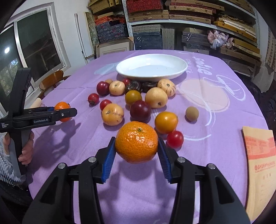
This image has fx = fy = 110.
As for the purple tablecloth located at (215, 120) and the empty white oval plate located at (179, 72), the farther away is the empty white oval plate.
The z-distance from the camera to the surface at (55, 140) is 8 inches.
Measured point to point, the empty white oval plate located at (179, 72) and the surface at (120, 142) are 10 inches apart.
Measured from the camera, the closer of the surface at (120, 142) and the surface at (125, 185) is the surface at (120, 142).
